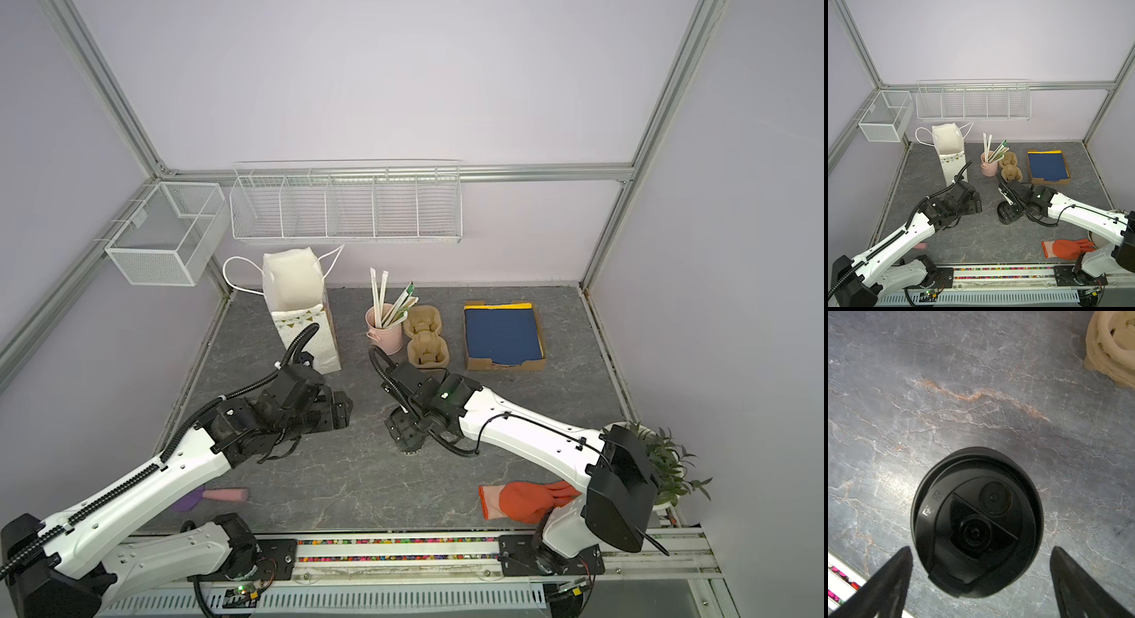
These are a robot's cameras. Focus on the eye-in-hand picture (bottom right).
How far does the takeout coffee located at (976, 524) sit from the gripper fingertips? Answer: approx 16 millimeters
